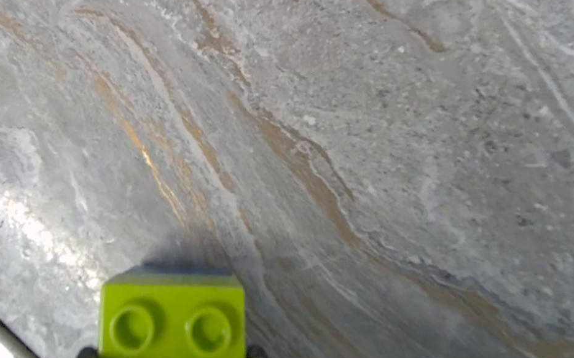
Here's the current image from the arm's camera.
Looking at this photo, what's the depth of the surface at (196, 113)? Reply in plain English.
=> Measured from the camera, the surface at (196, 113) is 134 mm away.
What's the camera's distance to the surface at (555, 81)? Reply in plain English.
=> The camera sees the surface at (555, 81) at a depth of 151 mm.
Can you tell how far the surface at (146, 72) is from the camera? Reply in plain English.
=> From the lens, the surface at (146, 72) is about 132 mm away.
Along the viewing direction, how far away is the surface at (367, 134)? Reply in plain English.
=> The estimated depth of the surface at (367, 134) from the camera is 142 mm.
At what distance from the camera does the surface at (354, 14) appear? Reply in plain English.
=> The camera is separated from the surface at (354, 14) by 143 mm.
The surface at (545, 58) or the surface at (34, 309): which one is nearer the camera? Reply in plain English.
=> Measured from the camera, the closer of the surface at (545, 58) and the surface at (34, 309) is the surface at (34, 309).
